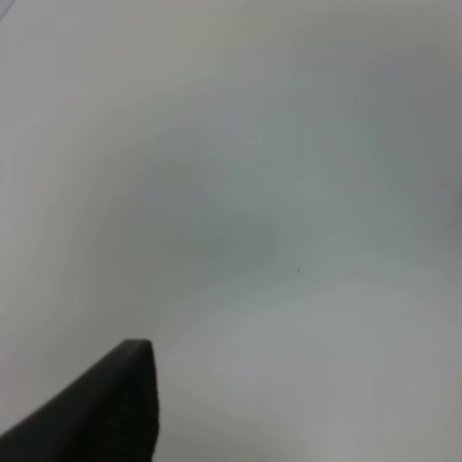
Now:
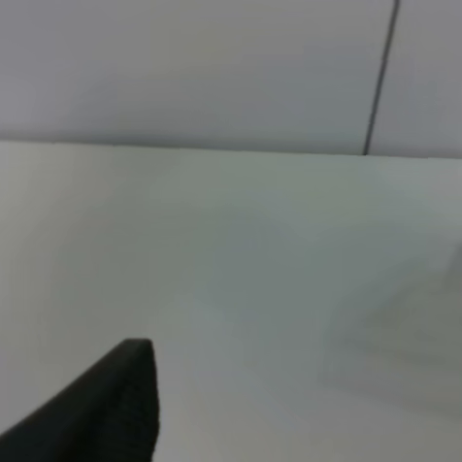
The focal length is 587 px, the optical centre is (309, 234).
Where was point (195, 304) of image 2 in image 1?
[283, 46]
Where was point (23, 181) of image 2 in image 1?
out of view
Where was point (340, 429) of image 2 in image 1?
[395, 133]
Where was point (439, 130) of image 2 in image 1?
out of view
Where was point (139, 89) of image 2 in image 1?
out of view
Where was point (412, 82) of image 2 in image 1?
out of view
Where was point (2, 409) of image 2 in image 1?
[131, 84]
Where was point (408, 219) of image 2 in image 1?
out of view
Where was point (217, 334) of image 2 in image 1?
[300, 66]
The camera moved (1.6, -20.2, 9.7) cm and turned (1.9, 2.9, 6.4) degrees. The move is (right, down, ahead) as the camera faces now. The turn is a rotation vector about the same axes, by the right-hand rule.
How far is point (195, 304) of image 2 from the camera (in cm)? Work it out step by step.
Same point in image 1: (283, 46)
Lens distortion: small
With the camera's turn undone = (283, 46) rotated by (-1.9, -2.9, -6.4) degrees = (234, 72)
Disparity in y = 72 − 304 = -232 px
Pixels from centre = 72 − 234 = -162 px
Depth = (focal length × move down − pixels from centre × move ahead) / disparity = (587 × (-20.2) − (-162) × 9.7) / (-232) = (-11857.4 − (-1571.4)) / (-232) = -10286 / (-232) = 44.3 cm
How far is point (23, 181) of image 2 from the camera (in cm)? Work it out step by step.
Same point in image 1: out of view, so can't triangulate
Estimated depth ≈ 52.7 cm
